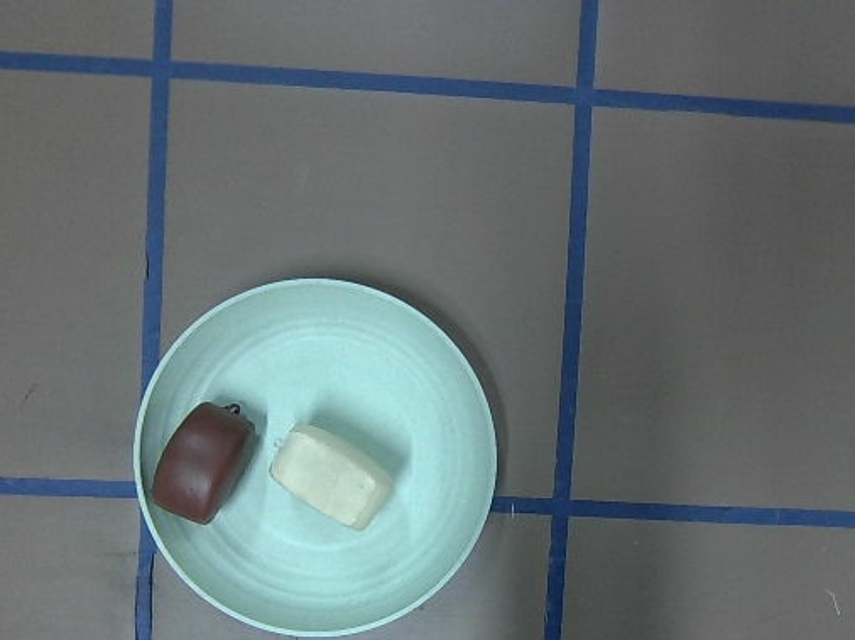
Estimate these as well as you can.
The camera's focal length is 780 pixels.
narrower than 0.02 m, the cream bun near <333, 477>?
Answer: nope
Depth to the cream bun near <333, 477>, please.
Answer: 0.417 m
